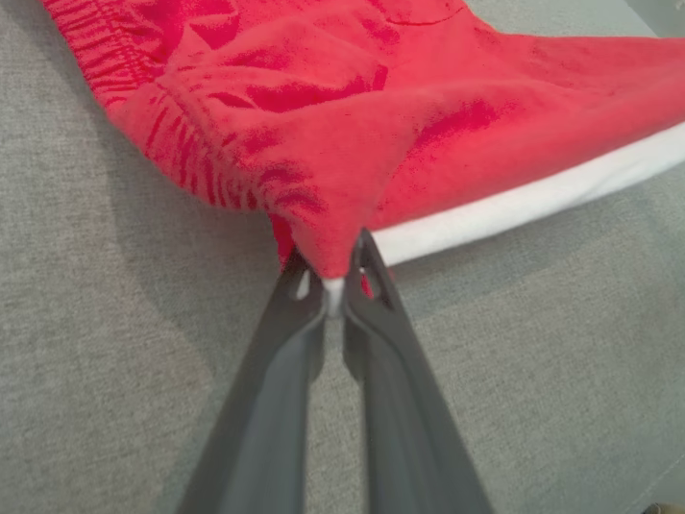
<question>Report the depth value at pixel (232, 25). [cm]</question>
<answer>That's 17.4 centimeters.</answer>
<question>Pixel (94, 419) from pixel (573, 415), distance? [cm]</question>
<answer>Around 19.1 centimeters, point to point.</answer>
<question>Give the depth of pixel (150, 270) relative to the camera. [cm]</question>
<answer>I'd say 14.3 centimeters.</answer>
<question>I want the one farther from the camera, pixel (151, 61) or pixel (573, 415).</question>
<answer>Farther: pixel (573, 415)</answer>
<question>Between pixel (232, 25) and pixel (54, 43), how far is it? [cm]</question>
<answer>Close to 6.5 centimeters.</answer>
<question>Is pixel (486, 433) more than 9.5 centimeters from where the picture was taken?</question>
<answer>Yes.</answer>
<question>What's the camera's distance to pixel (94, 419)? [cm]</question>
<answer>About 12.5 centimeters.</answer>
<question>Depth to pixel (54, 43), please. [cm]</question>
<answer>I'd say 15.5 centimeters.</answer>
